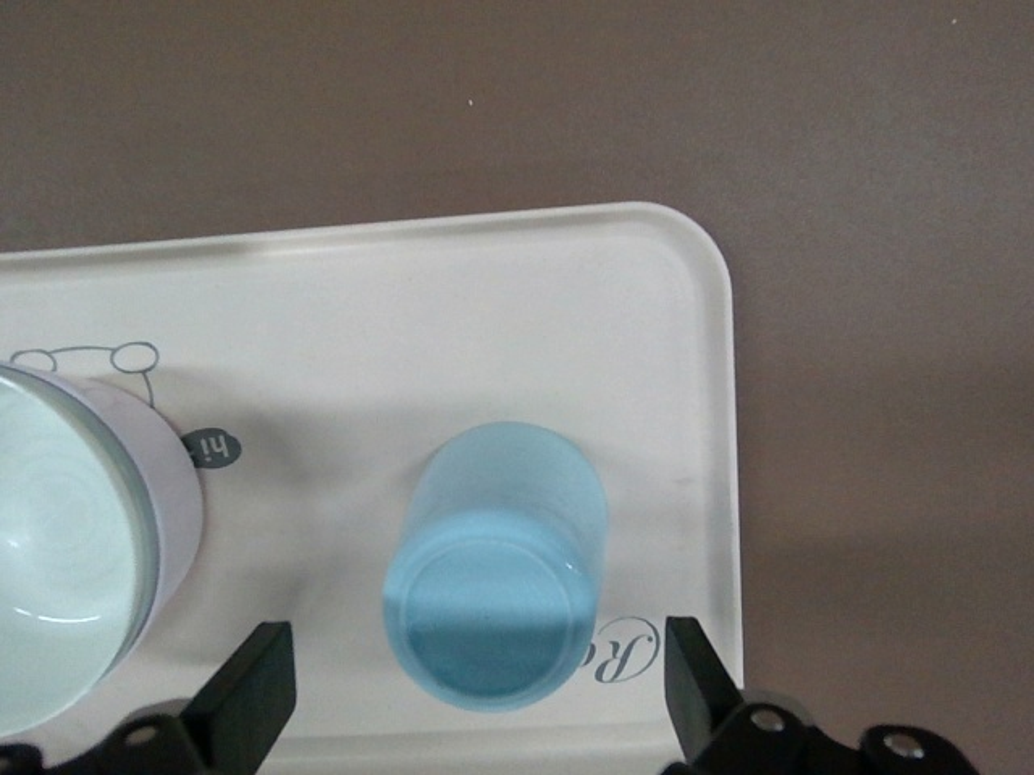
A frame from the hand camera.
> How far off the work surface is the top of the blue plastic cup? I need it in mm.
88 mm
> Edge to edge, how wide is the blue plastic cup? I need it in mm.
53 mm
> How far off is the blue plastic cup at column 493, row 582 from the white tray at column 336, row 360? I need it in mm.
119 mm
